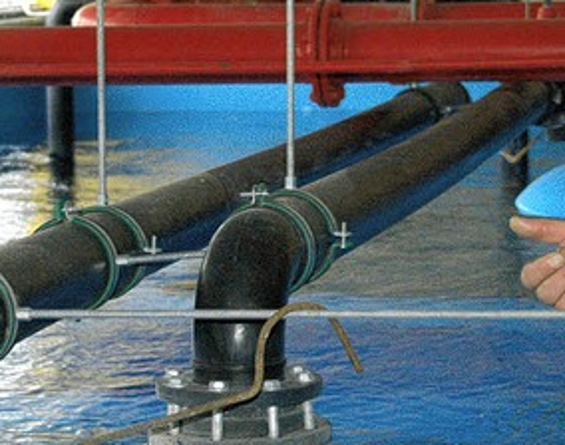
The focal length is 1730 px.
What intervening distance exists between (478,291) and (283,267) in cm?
411

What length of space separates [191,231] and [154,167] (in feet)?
25.3

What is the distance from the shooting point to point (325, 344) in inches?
238

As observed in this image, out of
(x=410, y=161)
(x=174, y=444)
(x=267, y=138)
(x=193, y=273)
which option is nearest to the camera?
(x=174, y=444)

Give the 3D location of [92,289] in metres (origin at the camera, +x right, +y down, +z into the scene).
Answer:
(-0.30, 0.11, 2.77)

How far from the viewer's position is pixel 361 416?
16.9 ft

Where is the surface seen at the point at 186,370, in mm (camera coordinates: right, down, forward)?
(-146, 225, 2639)

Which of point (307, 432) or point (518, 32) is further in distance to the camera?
point (518, 32)

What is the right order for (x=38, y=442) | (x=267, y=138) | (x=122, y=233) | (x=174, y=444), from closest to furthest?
(x=174, y=444)
(x=122, y=233)
(x=38, y=442)
(x=267, y=138)

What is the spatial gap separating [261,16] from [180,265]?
1.42 meters

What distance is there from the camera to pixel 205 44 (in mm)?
5024

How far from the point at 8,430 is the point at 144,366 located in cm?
84

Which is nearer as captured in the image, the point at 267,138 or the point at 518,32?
the point at 518,32

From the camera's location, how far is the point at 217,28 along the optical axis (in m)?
5.06

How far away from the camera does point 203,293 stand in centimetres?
259

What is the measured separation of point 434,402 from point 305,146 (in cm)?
123

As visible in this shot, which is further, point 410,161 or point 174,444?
point 410,161

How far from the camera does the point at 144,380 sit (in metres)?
5.57

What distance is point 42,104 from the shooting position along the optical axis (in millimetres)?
14906

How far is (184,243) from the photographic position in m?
3.75

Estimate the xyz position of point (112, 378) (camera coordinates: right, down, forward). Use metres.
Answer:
(-0.55, 0.50, 5.62)

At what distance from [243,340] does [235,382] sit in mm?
61

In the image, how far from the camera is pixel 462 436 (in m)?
4.92
